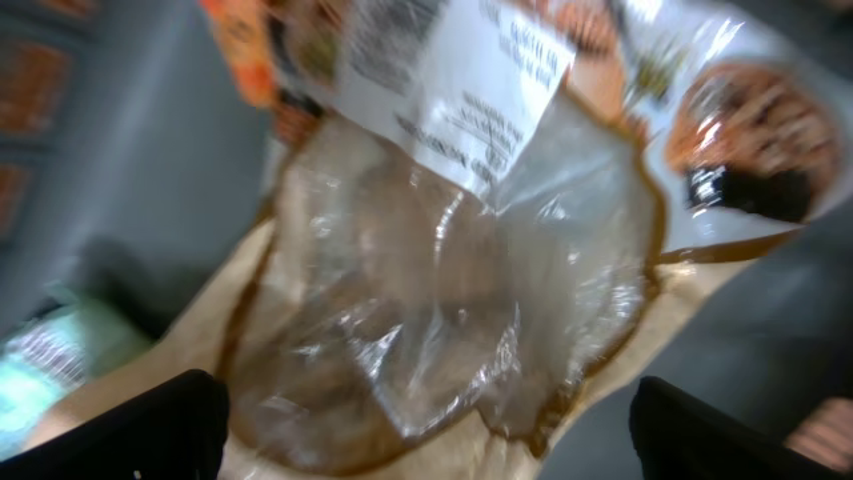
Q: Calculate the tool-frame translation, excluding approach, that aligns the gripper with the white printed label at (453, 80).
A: right by 0.3 inches, up by 2.4 inches
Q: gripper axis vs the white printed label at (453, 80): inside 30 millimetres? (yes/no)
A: no
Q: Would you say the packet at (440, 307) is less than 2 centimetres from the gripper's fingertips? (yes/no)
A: no
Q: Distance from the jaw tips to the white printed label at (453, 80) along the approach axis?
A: 2.1 inches
